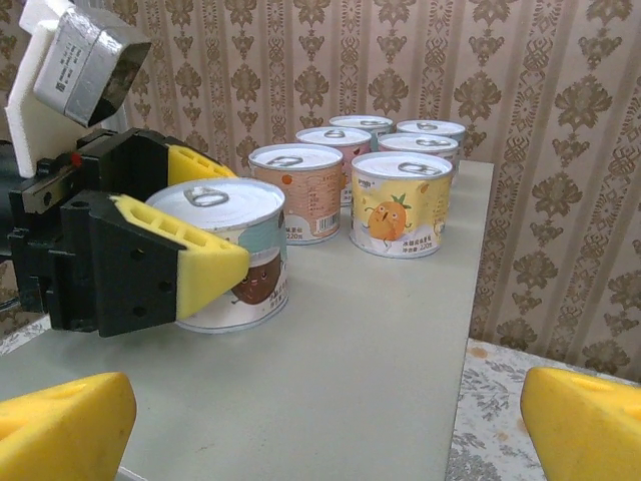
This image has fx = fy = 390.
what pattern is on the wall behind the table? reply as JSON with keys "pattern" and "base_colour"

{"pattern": "ornate floral motifs with vertical stripes", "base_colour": "beige-brown"}

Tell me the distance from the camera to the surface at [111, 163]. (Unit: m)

0.204 meters

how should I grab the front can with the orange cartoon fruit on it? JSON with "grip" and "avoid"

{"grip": "squeeze the sides of the can body and keep it upright", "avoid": "pulling on the ring tab or knocking the neighbouring cans"}

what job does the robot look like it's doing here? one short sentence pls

A gripper is picking up or placing a can on a grey surface with other cans.

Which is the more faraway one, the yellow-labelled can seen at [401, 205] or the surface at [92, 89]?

the yellow-labelled can seen at [401, 205]

